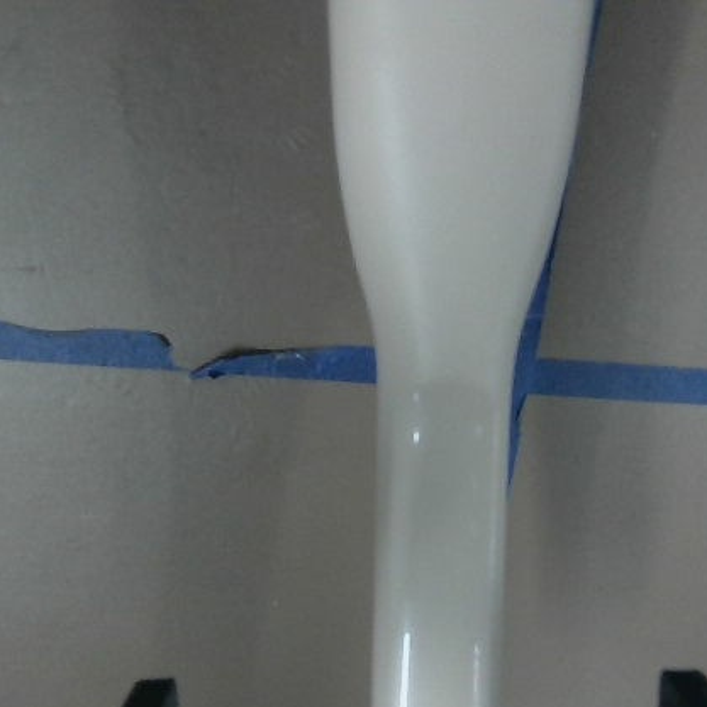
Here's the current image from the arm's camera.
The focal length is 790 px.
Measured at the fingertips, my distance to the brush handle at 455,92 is 11.4 centimetres.
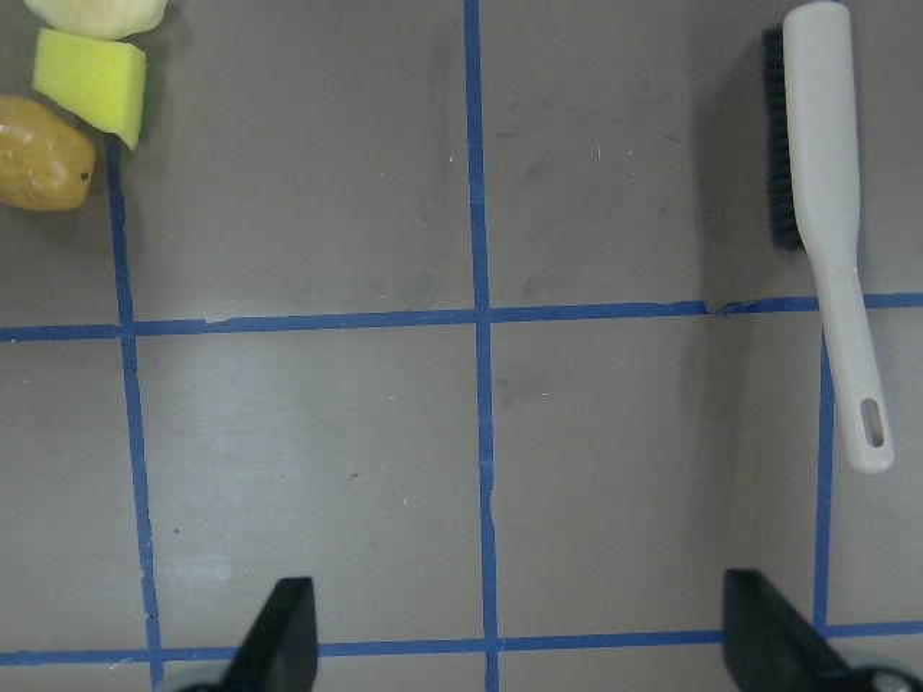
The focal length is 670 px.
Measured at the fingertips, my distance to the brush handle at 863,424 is 30.3 centimetres.
